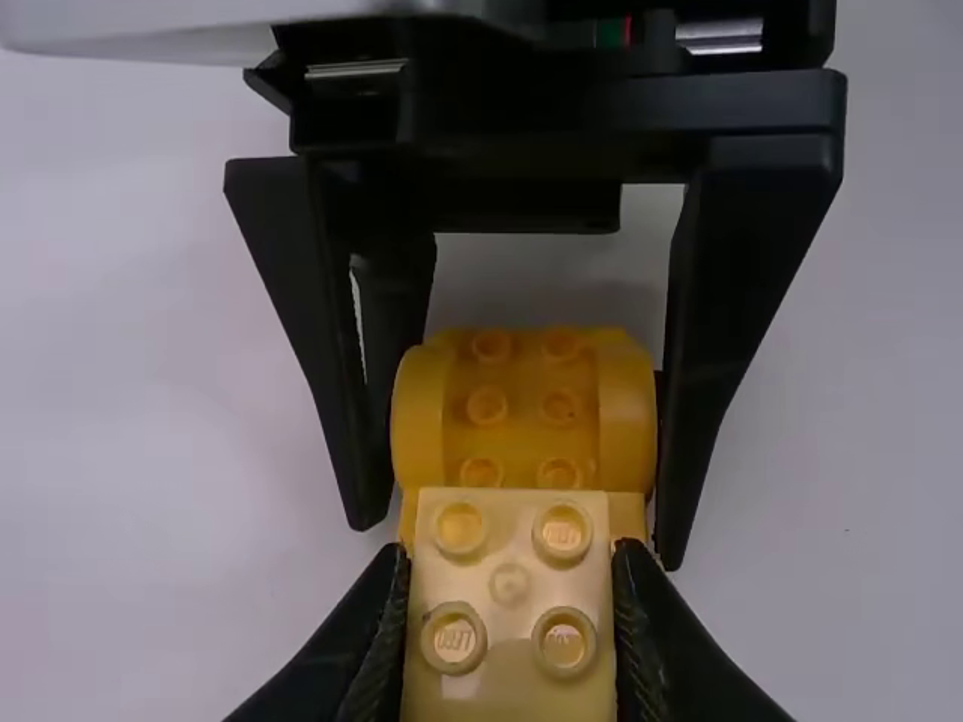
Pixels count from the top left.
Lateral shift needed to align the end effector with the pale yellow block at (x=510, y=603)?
0.2 centimetres right
